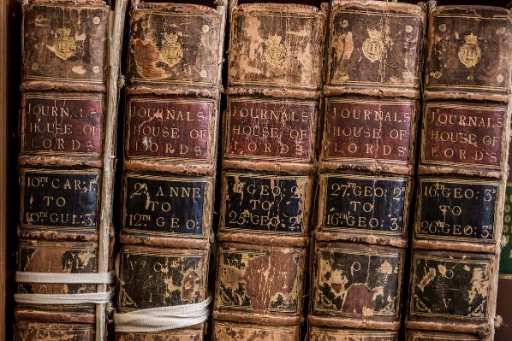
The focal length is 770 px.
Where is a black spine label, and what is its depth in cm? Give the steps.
Pixel: (164, 205)
Opposite edges: (125, 203), (204, 207)
Size in the image = sqrt((204 - 125)^2 + (207 - 203)^2) = 79 px
Physical size: about 6.3 cm
Depth = focal length * physical size / size in the image = 770 * 6.3 / 79 = 61.4 cm
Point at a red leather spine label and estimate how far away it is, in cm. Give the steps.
Pixel: (368, 130)
Opposite edges: (324, 131), (411, 128)
Size in the image = sqrt((411 - 324)^2 + (131 - 128)^2) = 87 px
Physical size: about 6.9 cm
Depth = focal length * physical size / size in the image = 770 * 6.9 / 87 = 61.1 cm
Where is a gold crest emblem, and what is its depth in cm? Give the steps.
Pixel: (470, 51)
Opposite edges: (468, 67), (472, 33)
Size in the image = sqrt((472 - 468)^2 + (67 - 33)^2) = 34 px
Physical size: about 2.6 cm
Depth = focal length * physical size / size in the image = 770 * 2.6 / 34 = 58.9 cm
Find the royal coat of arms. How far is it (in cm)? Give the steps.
Pixel: (171, 49)
Opposite edges: (170, 33), (172, 66)
Size in the image = sqrt((172 - 170)^2 + (66 - 33)^2) = 33 px
Physical size: about 2.6 cm
Depth = focal length * physical size / size in the image = 770 * 2.6 / 33 = 60.7 cm
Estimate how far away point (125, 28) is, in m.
0.637
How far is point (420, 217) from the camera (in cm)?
61.5
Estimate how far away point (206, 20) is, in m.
0.612
